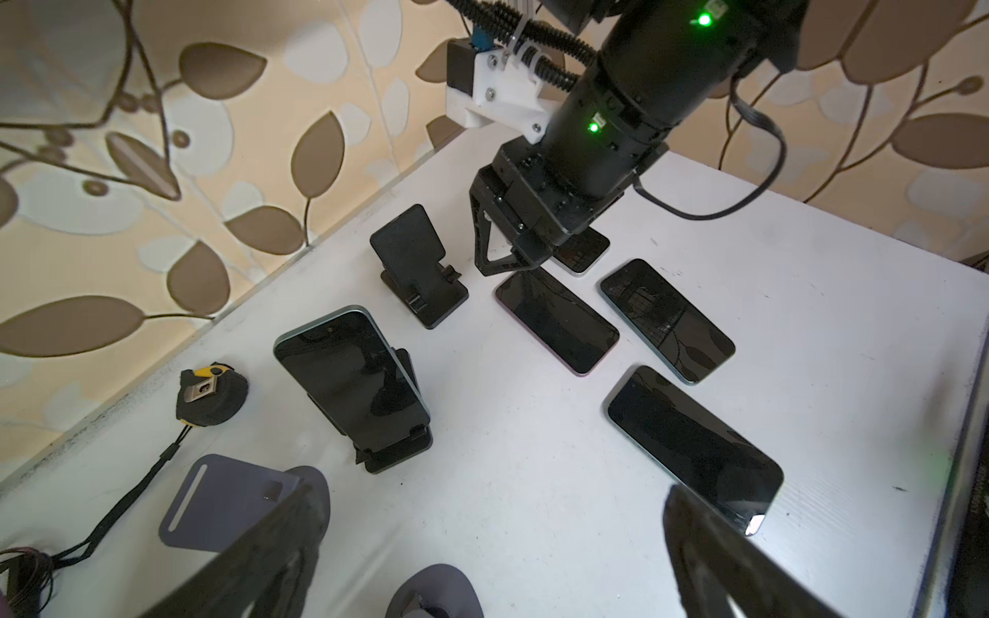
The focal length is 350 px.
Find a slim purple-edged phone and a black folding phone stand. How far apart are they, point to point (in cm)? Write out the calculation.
Slim purple-edged phone: pixel (547, 307), depth: about 41.4 cm
Black folding phone stand: pixel (407, 245), depth: about 37.9 cm
Difference in the image plane: about 17.2 cm
Depth difference = 41.4 - 37.9 = 3.5 cm
Total distance = sqrt(difference in the image plane^2 + depth difference^2) = sqrt(17.2^2 + 3.5^2) = 17.6 cm
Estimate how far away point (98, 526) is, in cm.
34.4
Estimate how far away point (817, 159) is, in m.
0.480
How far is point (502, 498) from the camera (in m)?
0.325
